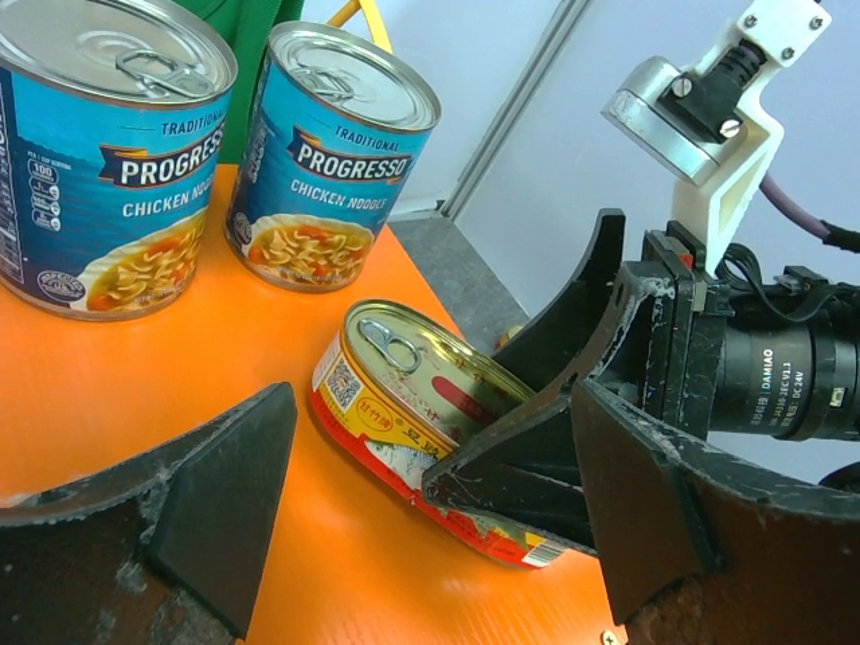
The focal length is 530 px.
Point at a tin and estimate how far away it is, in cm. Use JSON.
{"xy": [344, 117], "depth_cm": 21.8}
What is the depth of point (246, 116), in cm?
33.9
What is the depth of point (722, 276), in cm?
18.2
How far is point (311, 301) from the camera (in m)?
0.292
